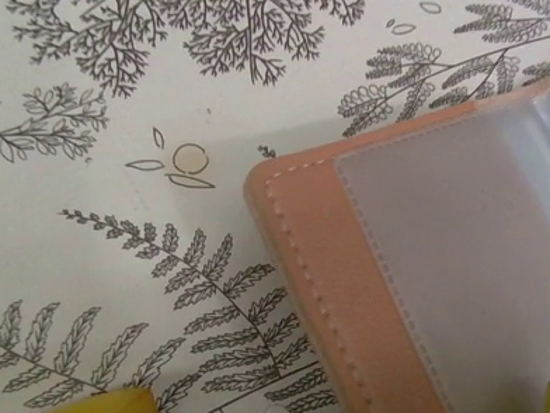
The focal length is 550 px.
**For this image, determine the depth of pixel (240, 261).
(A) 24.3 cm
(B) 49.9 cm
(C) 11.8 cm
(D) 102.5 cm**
C

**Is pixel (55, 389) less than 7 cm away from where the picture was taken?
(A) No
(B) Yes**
A

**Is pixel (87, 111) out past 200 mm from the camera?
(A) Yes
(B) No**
B

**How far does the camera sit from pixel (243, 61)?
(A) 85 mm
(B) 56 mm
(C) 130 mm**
C

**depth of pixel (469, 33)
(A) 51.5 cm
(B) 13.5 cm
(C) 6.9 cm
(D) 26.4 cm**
B

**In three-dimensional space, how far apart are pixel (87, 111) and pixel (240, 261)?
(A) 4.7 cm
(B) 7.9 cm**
A

